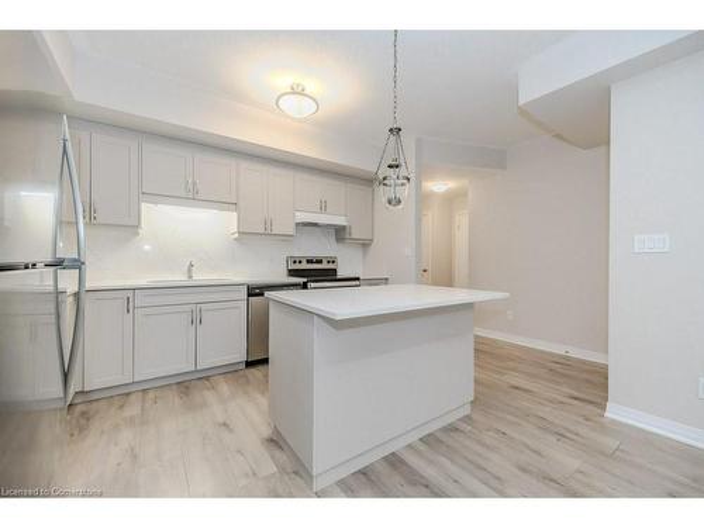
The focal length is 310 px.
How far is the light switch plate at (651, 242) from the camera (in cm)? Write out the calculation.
Endpoints: (632, 243), (670, 242)
Real size ≈ 24.7 cm
Size in pixels = √((670 - 632)² + (243 - 242)²) = 38 px
Distance from the camera = focal length × real size / size in pixels = 310 × 24.7 / 38 = 201.5 cm
